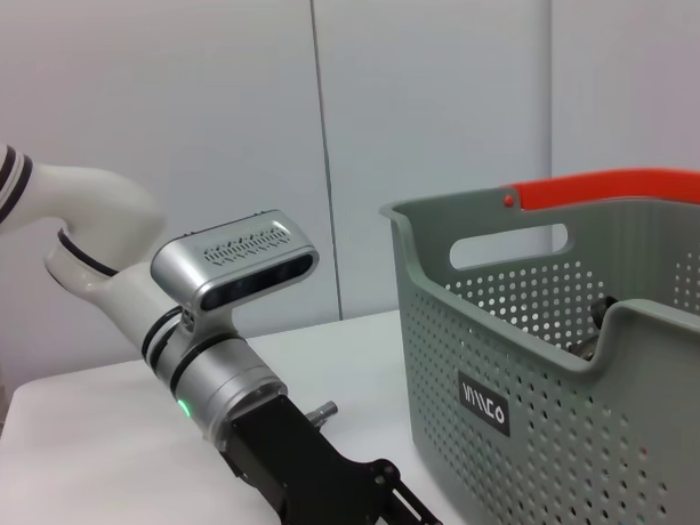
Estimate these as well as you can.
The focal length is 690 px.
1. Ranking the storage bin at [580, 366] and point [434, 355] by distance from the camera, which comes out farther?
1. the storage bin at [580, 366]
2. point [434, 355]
2. point [434, 355]
